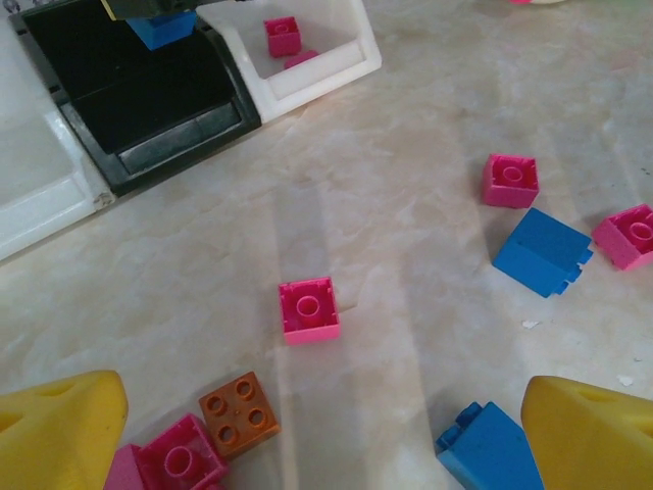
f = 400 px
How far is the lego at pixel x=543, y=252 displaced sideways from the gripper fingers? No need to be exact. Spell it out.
right: thirteen centimetres
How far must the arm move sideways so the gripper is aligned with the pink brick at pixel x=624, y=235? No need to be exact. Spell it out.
right: nineteen centimetres
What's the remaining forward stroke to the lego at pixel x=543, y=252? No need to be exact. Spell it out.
fourteen centimetres
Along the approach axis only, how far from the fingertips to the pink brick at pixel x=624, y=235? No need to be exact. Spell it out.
sixteen centimetres
